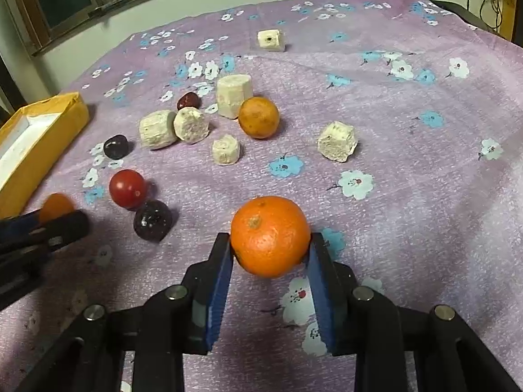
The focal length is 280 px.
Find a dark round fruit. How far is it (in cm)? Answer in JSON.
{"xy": [154, 219], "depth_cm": 15.6}
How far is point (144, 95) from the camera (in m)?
0.321
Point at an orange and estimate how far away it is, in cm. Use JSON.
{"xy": [269, 229], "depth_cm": 10.0}
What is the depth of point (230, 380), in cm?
9.8
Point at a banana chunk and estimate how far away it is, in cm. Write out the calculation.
Position in the image: (337, 142)
Endpoints: (329, 158), (346, 124)
Apparent size = √((346 - 329)² + (158 - 124)²) = 38 px
Physical size ≈ 2.5 cm
Depth = focal length · physical size / apparent size = 280 · 2.5 / 38 = 18.4 cm
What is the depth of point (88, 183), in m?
0.221
